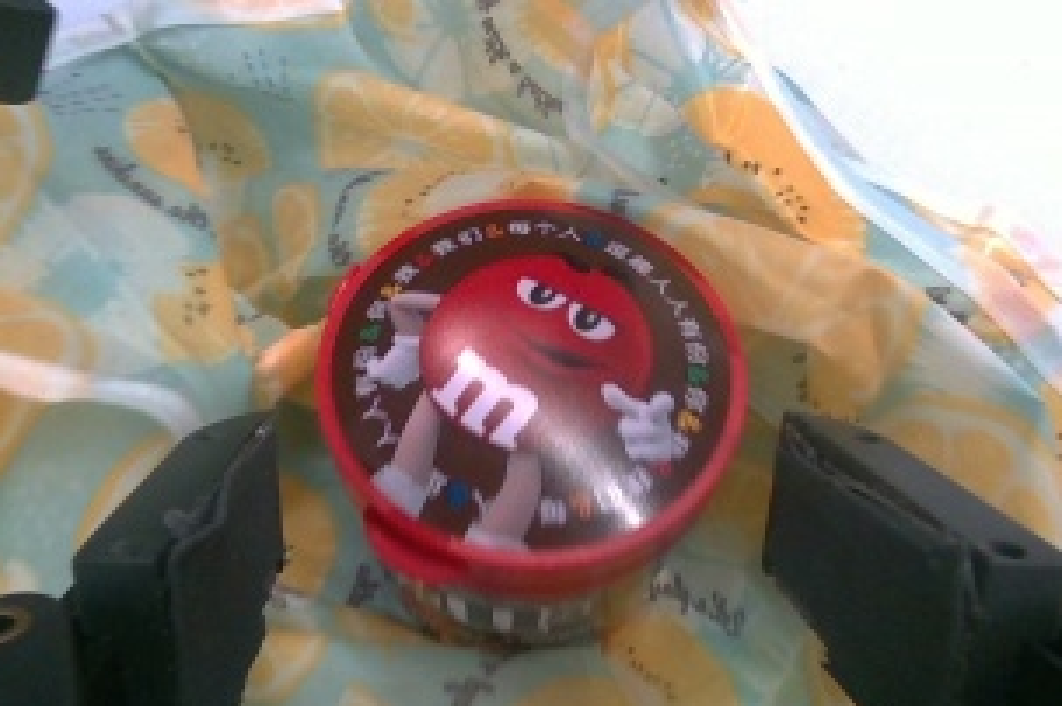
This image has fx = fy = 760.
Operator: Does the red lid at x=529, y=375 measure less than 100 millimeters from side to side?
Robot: yes
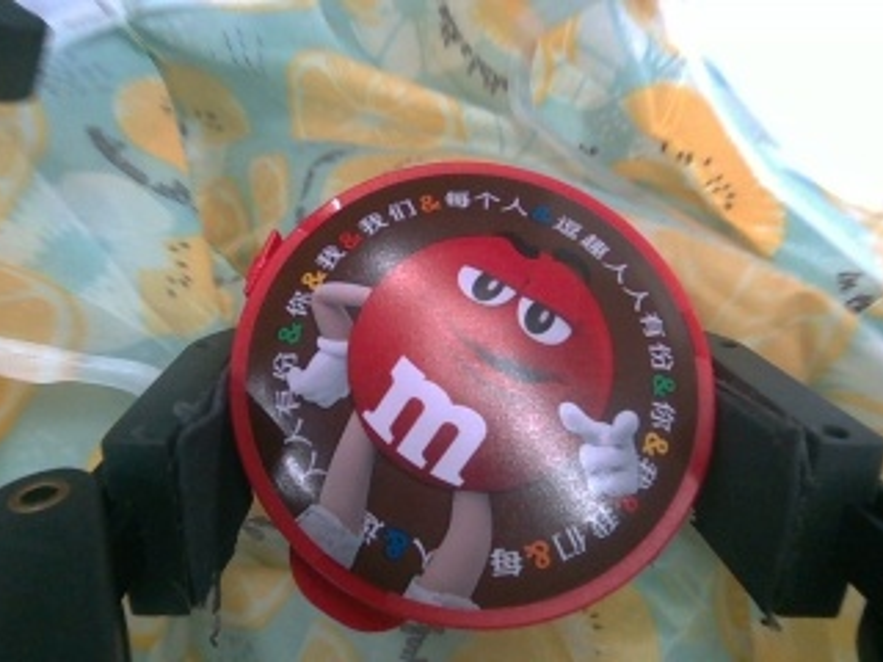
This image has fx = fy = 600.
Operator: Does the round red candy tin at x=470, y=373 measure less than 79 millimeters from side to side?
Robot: yes
